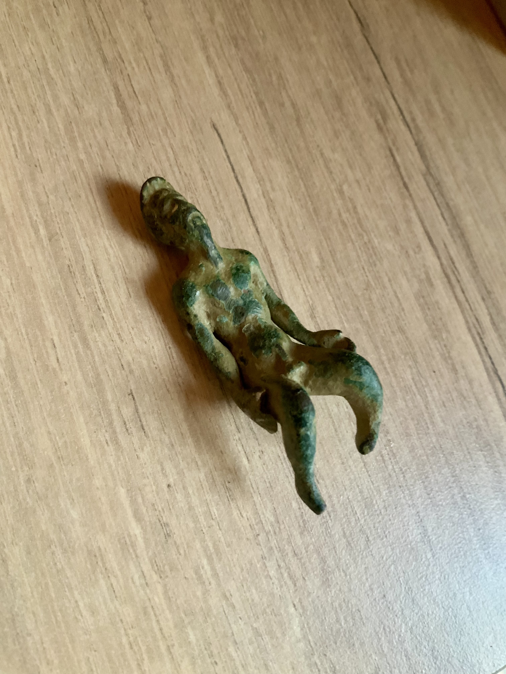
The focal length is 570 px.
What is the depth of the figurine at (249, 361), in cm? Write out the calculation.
Edges: (150, 177), (322, 511)
Actual size ≈ 9.3 cm
Apparent size = √((322 − 150)² + (511 − 177)²) = 376 px
Distance = focal length × actual size ÷ apparent size = 570 × 9.3 ÷ 376 = 14.1 cm
